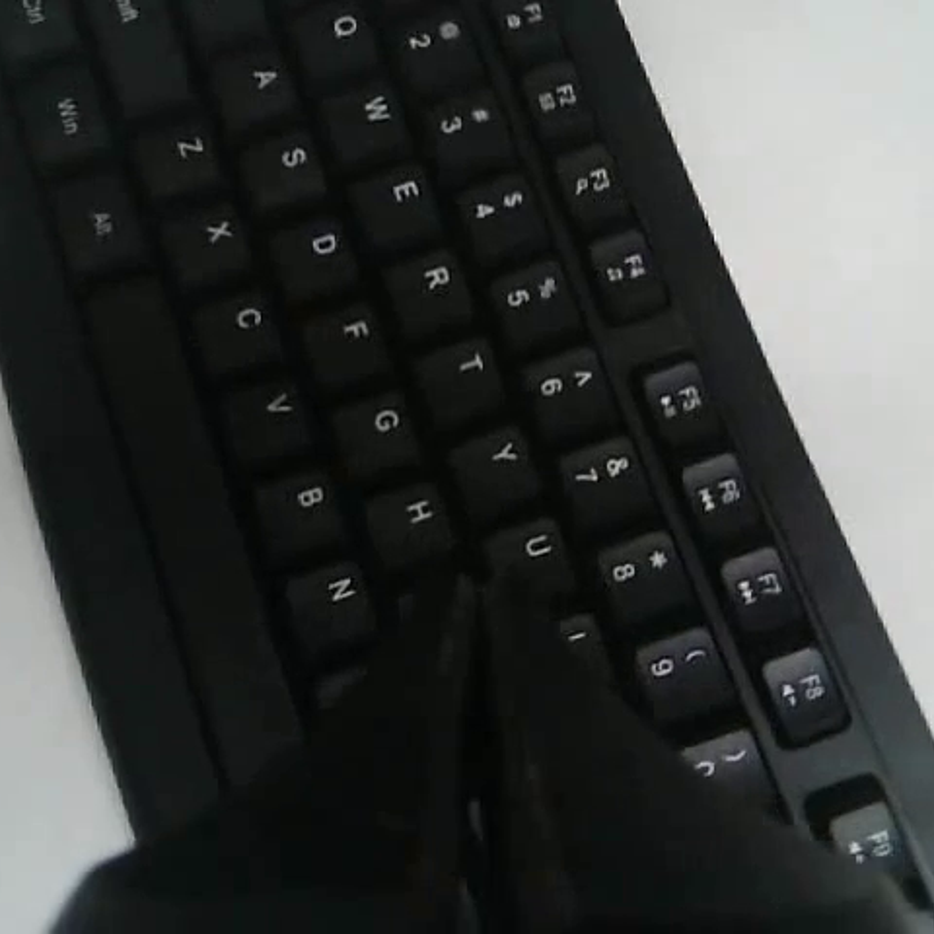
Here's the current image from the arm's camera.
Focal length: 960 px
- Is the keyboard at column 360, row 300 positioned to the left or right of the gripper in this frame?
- The keyboard? left.
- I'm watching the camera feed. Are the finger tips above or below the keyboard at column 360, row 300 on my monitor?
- The finger tips appear below the keyboard at column 360, row 300 in the shot.
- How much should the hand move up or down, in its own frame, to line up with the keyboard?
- You need 3.2 cm up.
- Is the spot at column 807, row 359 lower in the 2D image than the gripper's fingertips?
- No.
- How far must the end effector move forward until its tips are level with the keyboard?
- 8.2 cm from the fingertips.
